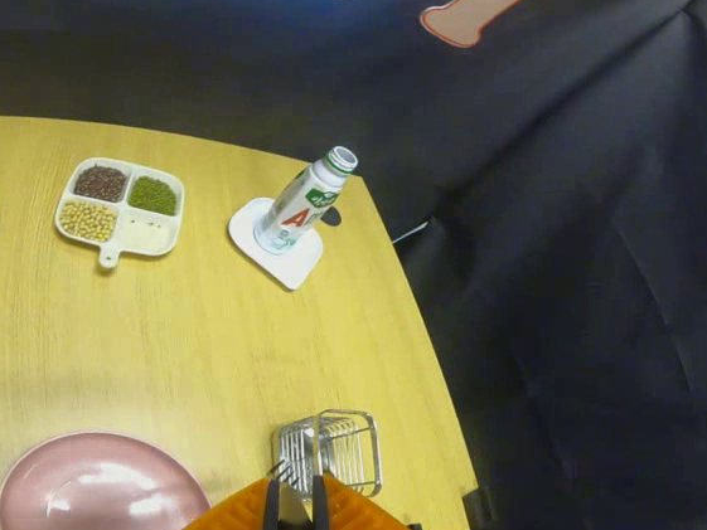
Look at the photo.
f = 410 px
the spot at x=227, y=113 distance from lens (inches): 25
nearest pick (the bottle at pixel x=304, y=199, the spot at x=372, y=146): bottle at pixel x=304, y=199
the pink plate at pixel x=78, y=509 z-depth (inches): 9
depth reading for the spot at x=252, y=263 (inches): 22
